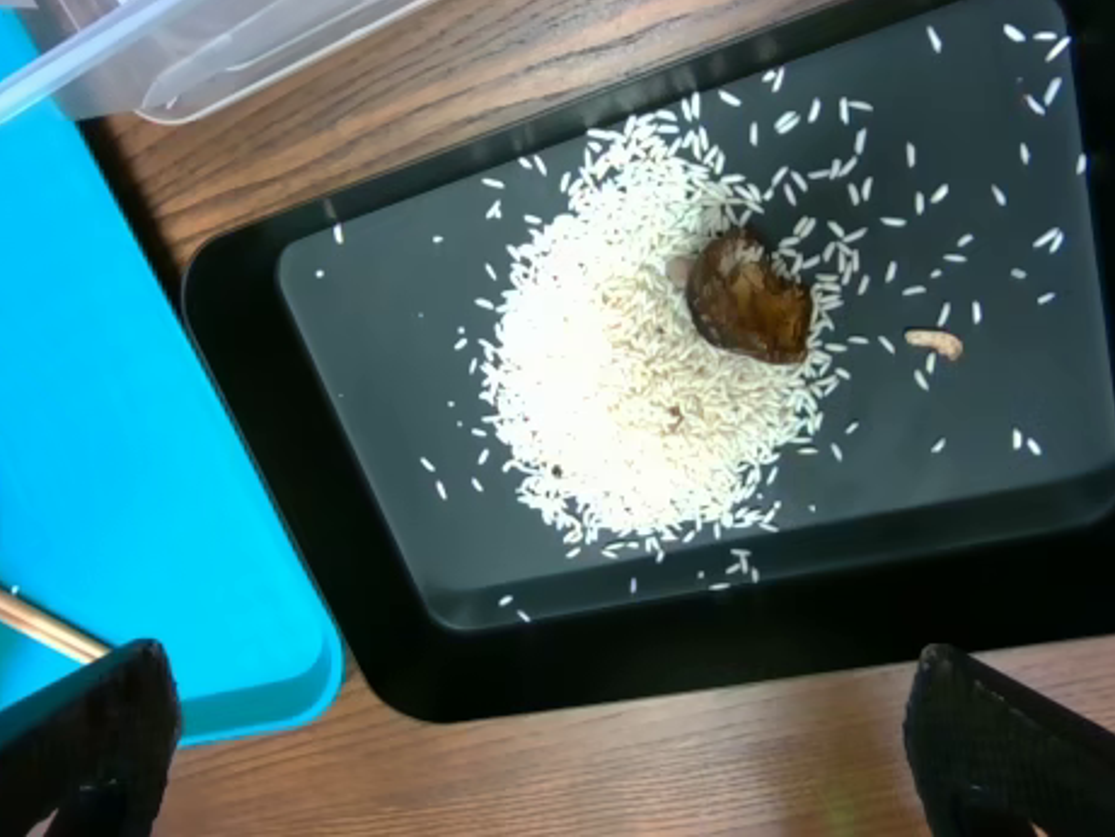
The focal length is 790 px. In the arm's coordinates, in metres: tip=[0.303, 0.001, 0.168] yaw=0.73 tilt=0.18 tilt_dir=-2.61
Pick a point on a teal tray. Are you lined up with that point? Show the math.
Teal tray: pixel (3, 414)
Spot straight below the gripper: (635, 306)
Gap right in the image ≈ -0.256 m
Gap up in the image ≈ -0.063 m
Image right, in the arm's axes = (cos(yaw), sin(yaw)) = (cos(0.73), sin(0.73)) = (0.745, 0.667)
Image up, in the arm's axes = (-sin(yaw), cos(yaw)) = (-0.667, 0.745)
Move = gap right × image right + gap up × image up = -0.256 × (0.745, 0.667) + (-0.063) × (-0.667, 0.745) = (-0.149, -0.218) m
Goal = tip + move = (0.303, 0.001) + (-0.149, -0.218) = (0.154, -0.217) m
Length of the move = √((-0.149)² + (-0.218)²) = 0.264 m
Lined up (within 0.02 m)? 0.264 ≥ 0.02, so no
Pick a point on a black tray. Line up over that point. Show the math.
Black tray: pixel (1089, 550)
Spot straight below the gripper: (635, 306)
Gap right in the image ≈ 0.148 m
Gap up in the image ≈ -0.070 m
Image right, in the arm's axes = (cos(yaw), sin(yaw)) = (cos(0.73), sin(0.73)) = (0.745, 0.667)
Image up, in the arm's axes = (-sin(yaw), cos(yaw)) = (-0.667, 0.745)
Move = gap right × image right + gap up × image up = 0.148 × (0.745, 0.667) + (-0.070) × (-0.667, 0.745) = (0.157, 0.047) m
Goal = tip + move = (0.303, 0.001) + (0.157, 0.047) = (0.460, 0.048) m
Length of the move = √(0.157² + 0.047²) = 0.164 m
Already lined up (within 0.02 m)? 0.164 ≥ 0.02, so no
